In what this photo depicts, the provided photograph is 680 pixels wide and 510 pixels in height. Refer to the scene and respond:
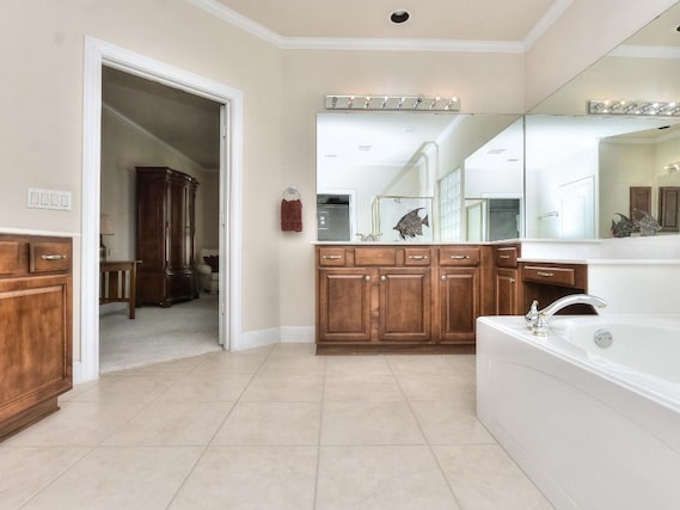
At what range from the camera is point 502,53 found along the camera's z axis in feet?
11.1

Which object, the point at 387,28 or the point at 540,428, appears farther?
the point at 387,28

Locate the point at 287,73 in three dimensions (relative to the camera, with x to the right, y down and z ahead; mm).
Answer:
(-492, -1705, 3373)

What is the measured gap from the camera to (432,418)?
174 centimetres

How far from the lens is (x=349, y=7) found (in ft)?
9.49

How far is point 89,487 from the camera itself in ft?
4.05

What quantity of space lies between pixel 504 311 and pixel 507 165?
1.40 metres

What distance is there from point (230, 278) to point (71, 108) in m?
1.55

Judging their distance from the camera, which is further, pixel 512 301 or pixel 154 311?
pixel 154 311

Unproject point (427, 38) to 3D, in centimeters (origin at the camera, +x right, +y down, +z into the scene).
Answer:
(81, -200, 330)

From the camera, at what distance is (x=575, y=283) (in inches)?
74.6

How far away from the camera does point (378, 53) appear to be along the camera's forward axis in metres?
3.36

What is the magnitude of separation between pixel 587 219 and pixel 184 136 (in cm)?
580

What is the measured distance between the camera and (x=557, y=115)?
2.83m

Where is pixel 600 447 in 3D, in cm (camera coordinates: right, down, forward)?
(69, 51, 94)

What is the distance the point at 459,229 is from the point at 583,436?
8.20ft

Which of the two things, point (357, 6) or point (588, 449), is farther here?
point (357, 6)

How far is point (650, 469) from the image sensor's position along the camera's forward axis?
0.79 meters

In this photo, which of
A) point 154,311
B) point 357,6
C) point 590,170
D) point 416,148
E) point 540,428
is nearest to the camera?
point 540,428

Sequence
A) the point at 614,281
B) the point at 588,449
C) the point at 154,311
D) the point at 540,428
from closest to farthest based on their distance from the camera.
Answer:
1. the point at 588,449
2. the point at 540,428
3. the point at 614,281
4. the point at 154,311

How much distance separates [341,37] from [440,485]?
350 cm

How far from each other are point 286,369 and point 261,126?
83.2 inches

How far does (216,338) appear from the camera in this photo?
341 cm
